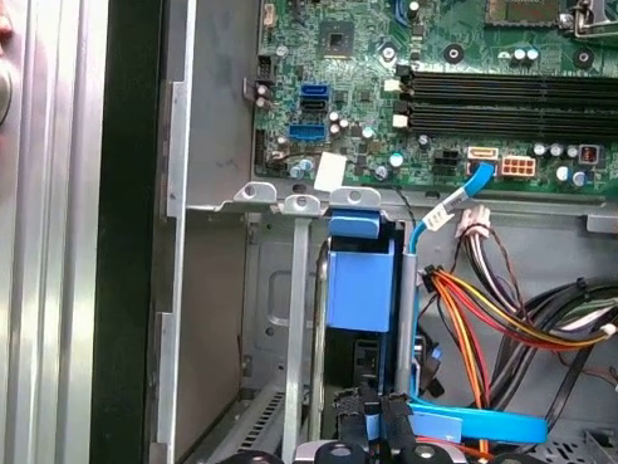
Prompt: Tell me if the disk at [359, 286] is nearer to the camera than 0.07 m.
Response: No

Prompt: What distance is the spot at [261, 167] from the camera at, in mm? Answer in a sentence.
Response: The distance between the lens and the spot at [261, 167] is 318 mm.

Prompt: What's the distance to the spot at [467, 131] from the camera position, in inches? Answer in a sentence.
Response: The camera is separated from the spot at [467, 131] by 11.4 in.

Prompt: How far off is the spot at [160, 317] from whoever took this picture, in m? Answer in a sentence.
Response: The distance between the lens and the spot at [160, 317] is 0.170 m.

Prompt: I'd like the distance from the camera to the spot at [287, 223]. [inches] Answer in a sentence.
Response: Seen from the camera, the spot at [287, 223] lies at a depth of 13.1 in.

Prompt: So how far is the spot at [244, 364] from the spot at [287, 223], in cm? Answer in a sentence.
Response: Measured in 3D, the distance from the spot at [244, 364] to the spot at [287, 223] is 9.9 cm.

